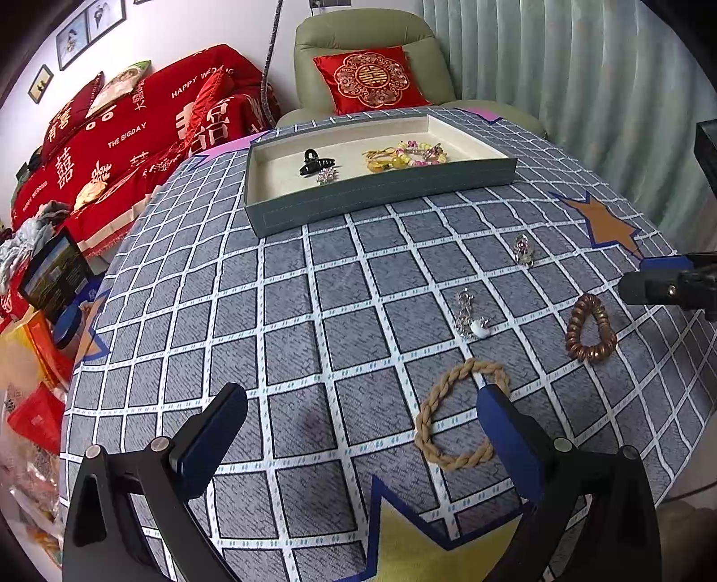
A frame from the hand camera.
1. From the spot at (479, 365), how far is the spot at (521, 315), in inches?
~2.0 inches
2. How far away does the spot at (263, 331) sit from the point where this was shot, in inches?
~6.7 inches
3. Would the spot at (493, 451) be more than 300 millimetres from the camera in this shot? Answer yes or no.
no
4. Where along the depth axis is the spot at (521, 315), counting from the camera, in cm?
~16.0 centimetres
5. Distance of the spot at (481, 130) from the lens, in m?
~0.418 metres
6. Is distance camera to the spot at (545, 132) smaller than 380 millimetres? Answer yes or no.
no
